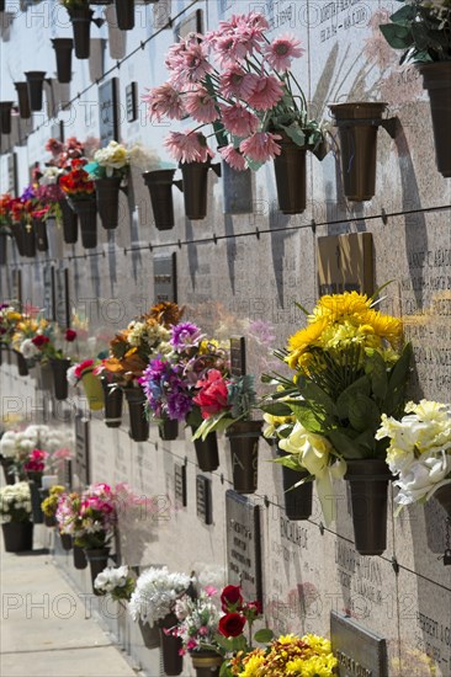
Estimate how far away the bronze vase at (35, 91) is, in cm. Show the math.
Edges: (35, 70), (35, 112)
Actual span ≈ 33.0 cm
Span in pixels = 112 - 70 = 42 px
Focal length ≈ 1370 px
Distance = focal length · actual span / span in pixels = 1370 · 33.0 / 42 = 1076.4 cm
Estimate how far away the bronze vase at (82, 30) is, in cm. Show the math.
Edges: (81, 8), (79, 59)
Actual span ≈ 32.8 cm
Span in pixels = √((81 - 79)² + (59 - 8)²) = 51 px
Distance = focal length · actual span / span in pixels = 1370 · 32.8 / 51 = 881.1 cm
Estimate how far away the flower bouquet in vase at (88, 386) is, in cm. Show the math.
Edges: (81, 361), (97, 411)
Actual span ≈ 31.4 cm
Span in pixels = √((97 - 81)² + (411 - 361)²) = 52 px
Distance = focal length · actual span / span in pixels = 1370 · 31.4 / 52 = 827.3 cm
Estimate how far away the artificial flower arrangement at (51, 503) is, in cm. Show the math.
Edges: (59, 484), (47, 525)
Actual span ≈ 30.4 cm
Span in pixels = √((59 - 47)² + (525 - 484)²) = 43 px
Distance = focal length · actual span / span in pixels = 1370 · 30.4 / 43 = 968.6 cm
